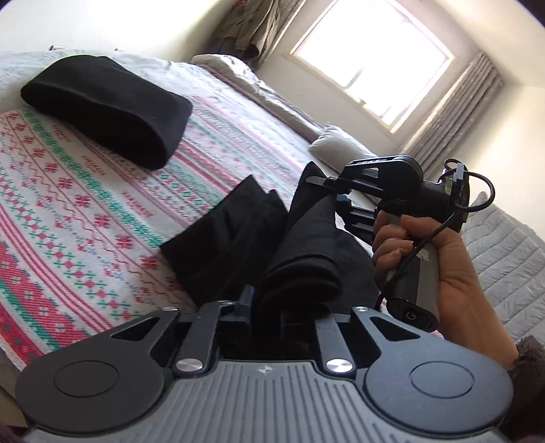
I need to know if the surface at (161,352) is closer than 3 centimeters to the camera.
No

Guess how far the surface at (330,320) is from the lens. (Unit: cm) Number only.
8.7

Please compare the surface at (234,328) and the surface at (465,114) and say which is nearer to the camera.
surface at (234,328)

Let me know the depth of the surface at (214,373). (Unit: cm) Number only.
5.8

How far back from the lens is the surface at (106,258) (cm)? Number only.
16.7

